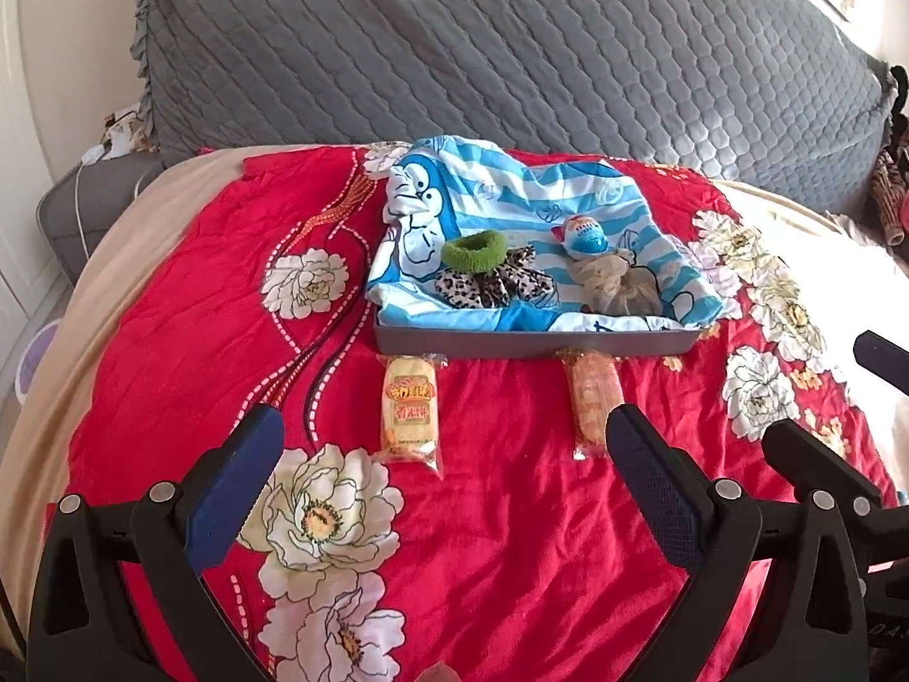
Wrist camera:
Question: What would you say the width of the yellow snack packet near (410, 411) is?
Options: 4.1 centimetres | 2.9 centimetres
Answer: 4.1 centimetres

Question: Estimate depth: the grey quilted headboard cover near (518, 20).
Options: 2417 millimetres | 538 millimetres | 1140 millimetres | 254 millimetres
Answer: 538 millimetres

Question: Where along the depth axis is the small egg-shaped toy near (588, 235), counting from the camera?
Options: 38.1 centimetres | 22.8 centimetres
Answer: 38.1 centimetres

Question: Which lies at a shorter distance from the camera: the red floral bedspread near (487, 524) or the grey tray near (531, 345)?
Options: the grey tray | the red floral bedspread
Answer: the red floral bedspread

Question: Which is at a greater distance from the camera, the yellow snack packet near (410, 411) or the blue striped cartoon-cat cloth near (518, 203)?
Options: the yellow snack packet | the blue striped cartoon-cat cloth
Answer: the blue striped cartoon-cat cloth

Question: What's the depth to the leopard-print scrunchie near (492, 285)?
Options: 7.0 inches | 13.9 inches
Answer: 13.9 inches

